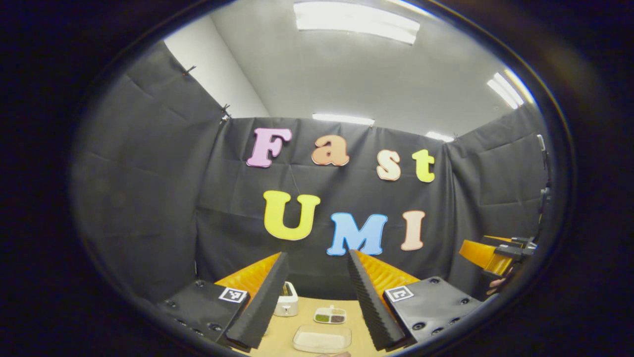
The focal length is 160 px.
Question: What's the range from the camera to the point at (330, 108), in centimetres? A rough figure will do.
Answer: Roughly 275 centimetres from the viewpoint.

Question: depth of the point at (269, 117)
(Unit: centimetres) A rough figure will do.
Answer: Its depth is about 121 centimetres.

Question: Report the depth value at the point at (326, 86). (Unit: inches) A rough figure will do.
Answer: I'd estimate 87 inches.

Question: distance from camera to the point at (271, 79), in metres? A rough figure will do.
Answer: 2.11 metres, roughly.

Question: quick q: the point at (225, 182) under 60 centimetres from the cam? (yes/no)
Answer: No.

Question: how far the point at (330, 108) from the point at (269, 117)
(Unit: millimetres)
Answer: Just about 1942 millimetres.

